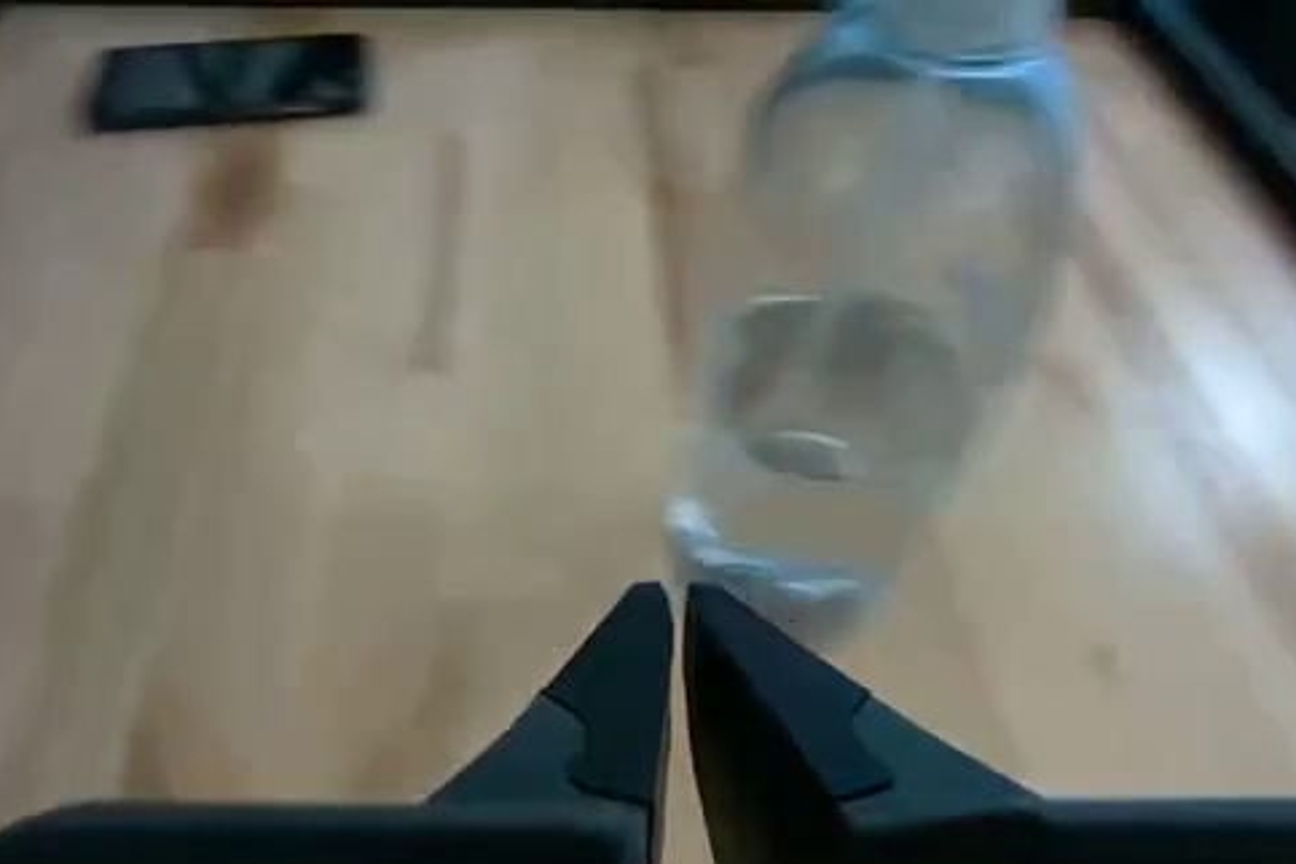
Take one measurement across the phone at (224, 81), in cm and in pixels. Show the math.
Physical span ≈ 14.5 cm
Opposite edges: (95, 90), (363, 73)
Span in the image = sqrt((363 - 95)^2 + (90 - 73)^2) = 269 px
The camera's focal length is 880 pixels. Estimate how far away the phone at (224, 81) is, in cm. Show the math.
Distance from the camera = focal length * physical span / span in the image = 880 * 14.5 / 269 = 47.4 cm
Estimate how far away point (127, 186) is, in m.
0.43
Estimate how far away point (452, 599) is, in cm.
30.1
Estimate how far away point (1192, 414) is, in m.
0.36
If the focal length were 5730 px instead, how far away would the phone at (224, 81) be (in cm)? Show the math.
Distance from the camera = focal length * physical span / span in the image = 5730 * 14.5 / 269 = 308.9 cm
